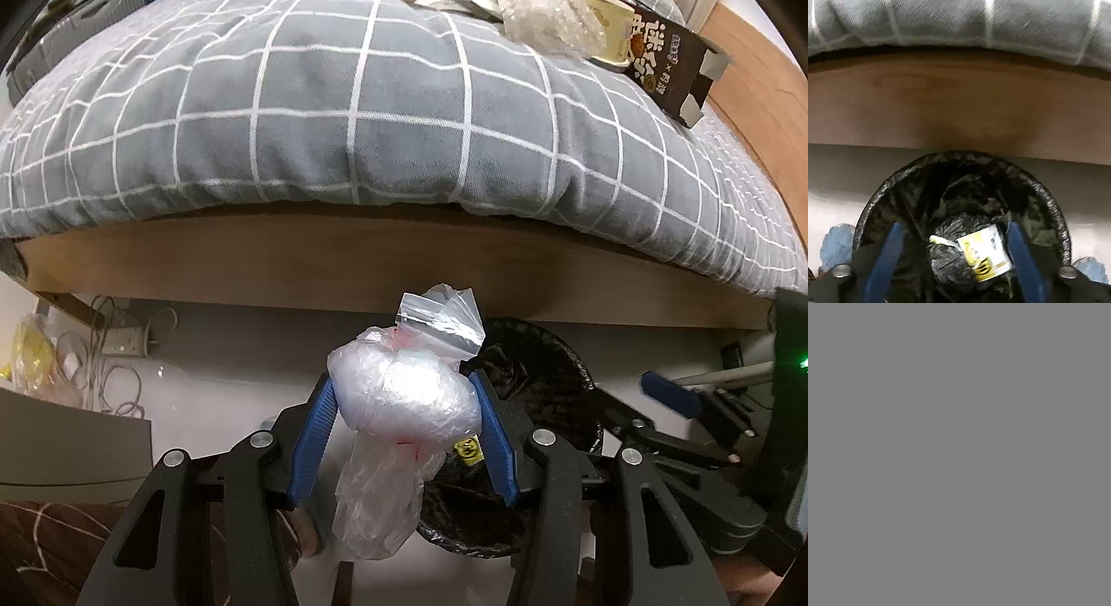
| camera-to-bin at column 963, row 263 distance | 47.2 centimetres. |
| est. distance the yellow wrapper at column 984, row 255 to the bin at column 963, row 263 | 4.9 centimetres. |
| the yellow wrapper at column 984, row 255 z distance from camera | 47.6 centimetres. |
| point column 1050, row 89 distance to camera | 16.7 centimetres. |
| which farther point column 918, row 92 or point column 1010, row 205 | Point column 1010, row 205. |
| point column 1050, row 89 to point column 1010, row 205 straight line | 22.2 centimetres. |
